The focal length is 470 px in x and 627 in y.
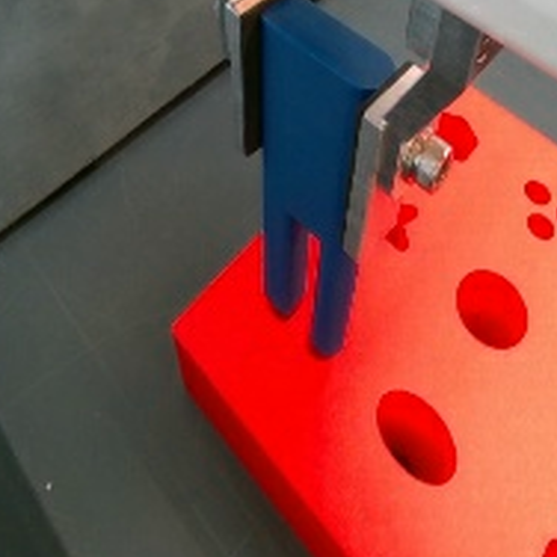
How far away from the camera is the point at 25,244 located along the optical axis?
305 mm

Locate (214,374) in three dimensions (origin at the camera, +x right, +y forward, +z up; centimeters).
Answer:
(-2.9, 21.4, -3.3)

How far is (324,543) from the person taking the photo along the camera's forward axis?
19.8cm

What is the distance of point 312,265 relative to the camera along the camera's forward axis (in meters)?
0.238

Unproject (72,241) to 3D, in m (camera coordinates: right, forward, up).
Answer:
(-0.136, 0.307, 0.018)

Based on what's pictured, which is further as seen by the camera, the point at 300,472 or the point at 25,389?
the point at 25,389

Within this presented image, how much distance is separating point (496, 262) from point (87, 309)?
237 millimetres

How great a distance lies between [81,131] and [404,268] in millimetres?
232

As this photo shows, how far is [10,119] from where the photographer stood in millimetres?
300

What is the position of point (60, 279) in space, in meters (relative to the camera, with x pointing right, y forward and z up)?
(-0.138, 0.293, -0.001)

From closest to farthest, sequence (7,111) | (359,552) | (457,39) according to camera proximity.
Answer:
(457,39)
(359,552)
(7,111)

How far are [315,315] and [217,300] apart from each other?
70 millimetres

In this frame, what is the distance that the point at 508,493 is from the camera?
0.630 feet

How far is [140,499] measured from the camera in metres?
0.236

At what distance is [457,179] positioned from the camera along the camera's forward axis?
271mm

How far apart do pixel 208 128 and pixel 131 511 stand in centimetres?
21.5

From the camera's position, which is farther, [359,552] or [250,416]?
[250,416]

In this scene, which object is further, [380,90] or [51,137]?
[51,137]

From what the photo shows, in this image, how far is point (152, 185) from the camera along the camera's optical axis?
1.085 ft

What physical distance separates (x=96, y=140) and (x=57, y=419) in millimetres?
153

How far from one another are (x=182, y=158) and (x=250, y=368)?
171 mm

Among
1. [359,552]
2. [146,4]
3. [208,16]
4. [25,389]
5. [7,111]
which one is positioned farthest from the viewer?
[208,16]

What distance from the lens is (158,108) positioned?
355mm
